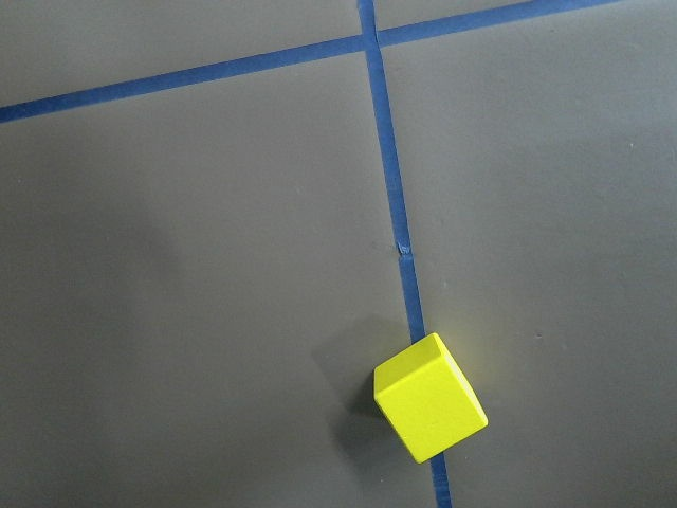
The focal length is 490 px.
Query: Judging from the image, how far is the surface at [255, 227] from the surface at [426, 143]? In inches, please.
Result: approximately 4.8 inches
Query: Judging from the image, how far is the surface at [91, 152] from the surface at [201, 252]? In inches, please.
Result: approximately 3.8 inches
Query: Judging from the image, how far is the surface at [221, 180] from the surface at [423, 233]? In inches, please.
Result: approximately 5.3 inches
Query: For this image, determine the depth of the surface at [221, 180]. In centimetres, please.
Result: approximately 32.0 centimetres
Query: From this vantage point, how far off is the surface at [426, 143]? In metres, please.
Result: approximately 0.310 metres
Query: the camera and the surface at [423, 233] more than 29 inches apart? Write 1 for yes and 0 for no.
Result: 0
